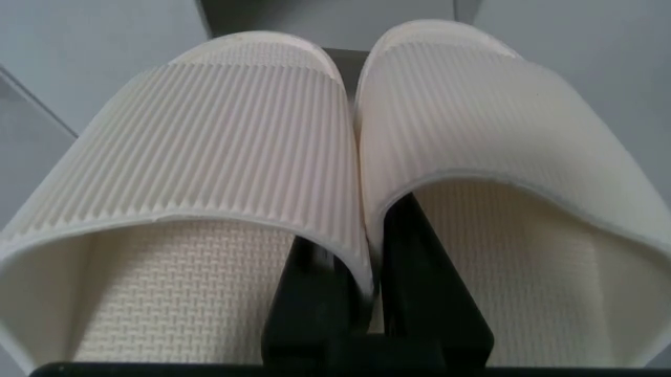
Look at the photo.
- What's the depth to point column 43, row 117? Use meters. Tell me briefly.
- 0.455 metres from the camera.
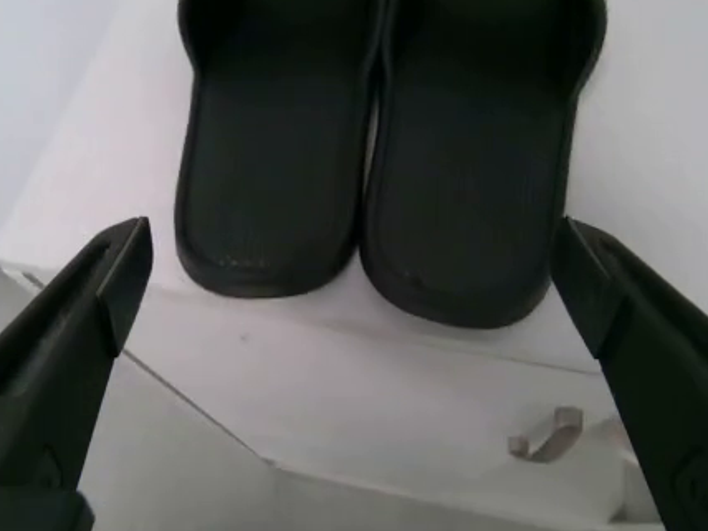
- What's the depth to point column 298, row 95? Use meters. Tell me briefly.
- 0.252 metres from the camera.
